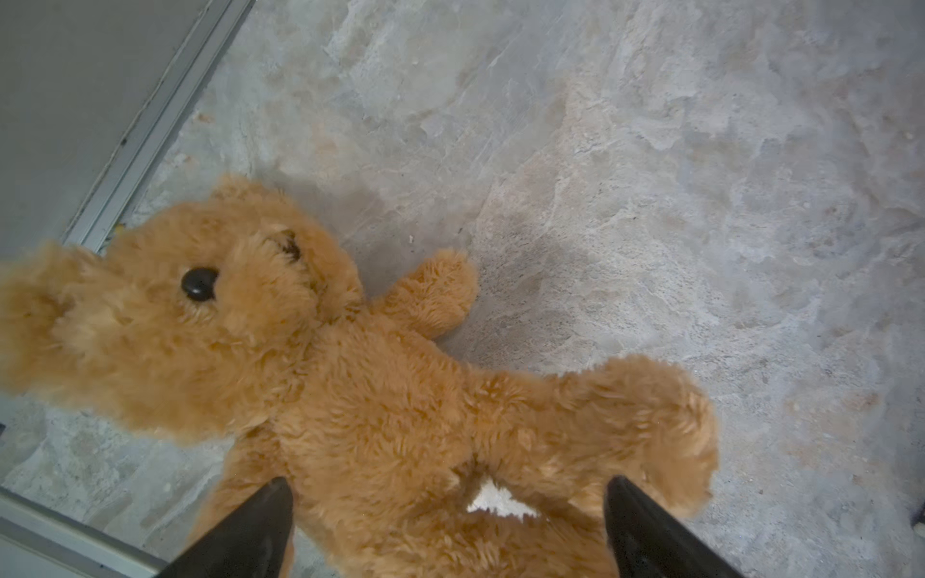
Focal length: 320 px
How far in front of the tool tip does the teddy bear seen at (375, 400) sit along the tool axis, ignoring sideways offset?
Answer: approximately 5.1 cm
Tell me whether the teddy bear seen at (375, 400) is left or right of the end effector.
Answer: left
